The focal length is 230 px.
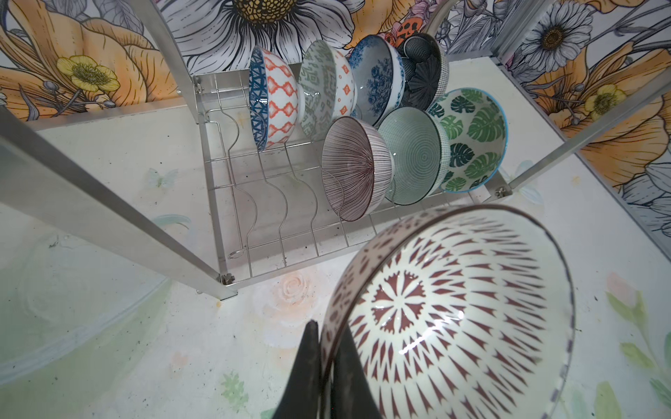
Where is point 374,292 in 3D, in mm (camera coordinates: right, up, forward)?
(24, -44, 122)

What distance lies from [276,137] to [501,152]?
26.9cm

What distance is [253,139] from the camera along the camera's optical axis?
37.9 centimetres

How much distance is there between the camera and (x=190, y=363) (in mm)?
250

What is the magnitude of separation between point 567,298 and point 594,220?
0.44 meters

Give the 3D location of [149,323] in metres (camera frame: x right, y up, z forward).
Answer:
(-0.197, -0.127, 0.262)

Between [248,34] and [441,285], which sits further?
[248,34]

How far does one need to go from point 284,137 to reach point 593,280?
0.48m

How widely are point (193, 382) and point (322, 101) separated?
373 mm

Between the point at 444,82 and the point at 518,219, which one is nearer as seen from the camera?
the point at 518,219

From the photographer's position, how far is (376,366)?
12.0 cm

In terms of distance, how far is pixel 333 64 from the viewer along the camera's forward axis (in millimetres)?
276

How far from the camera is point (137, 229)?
10.3cm

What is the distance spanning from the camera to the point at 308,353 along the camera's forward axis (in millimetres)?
74

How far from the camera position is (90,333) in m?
0.25

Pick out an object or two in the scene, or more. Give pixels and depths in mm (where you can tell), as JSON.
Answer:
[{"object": "striped bowl", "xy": [355, 170]}, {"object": "rack", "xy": [108, 207], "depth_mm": 86}]

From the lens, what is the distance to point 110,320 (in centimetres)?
25.9

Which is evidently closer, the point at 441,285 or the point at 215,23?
the point at 441,285
